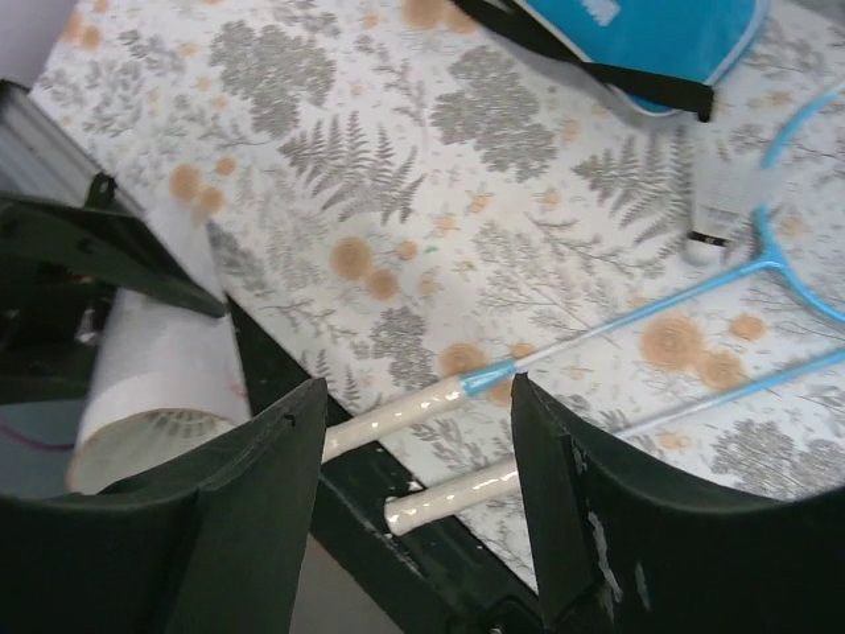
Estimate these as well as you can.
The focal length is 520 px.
To center the gripper on the white tube located at (441, 396), go left or right?
a. left b. right
b.
To center the gripper on the black strap located at (676, 93), go left or right?
a. right b. left
a.
How far past the fingertips, in the pointing direction, is the white tube located at (441, 396)?
a. 0.158 metres b. 0.261 metres
a.
Advance the TCP 0.1 metres along its approach direction: would it remain short of the black strap located at (676, 93)?
a. Yes b. No
a.
